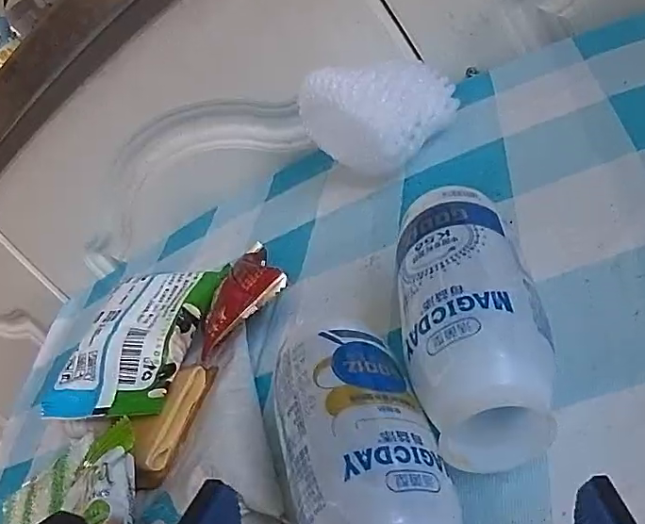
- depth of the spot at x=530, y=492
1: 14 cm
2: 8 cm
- 1
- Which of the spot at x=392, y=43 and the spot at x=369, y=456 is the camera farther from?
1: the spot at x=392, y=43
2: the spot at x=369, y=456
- 1
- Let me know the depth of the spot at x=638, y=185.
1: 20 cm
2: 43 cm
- 1
